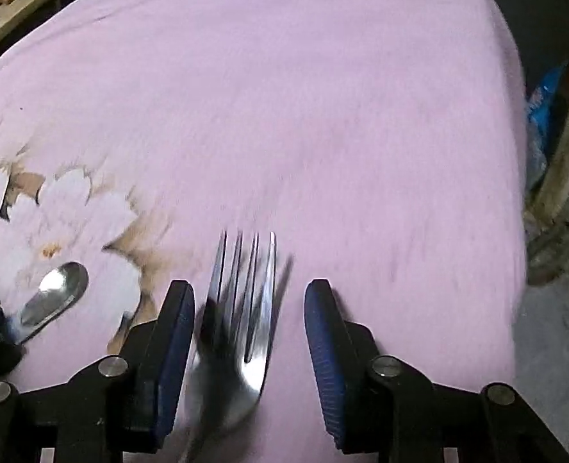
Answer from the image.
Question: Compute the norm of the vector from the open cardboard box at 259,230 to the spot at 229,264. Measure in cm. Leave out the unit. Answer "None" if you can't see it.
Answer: None

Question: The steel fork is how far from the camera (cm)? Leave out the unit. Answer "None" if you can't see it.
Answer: 12.9

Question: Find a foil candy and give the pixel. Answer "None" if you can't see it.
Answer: None

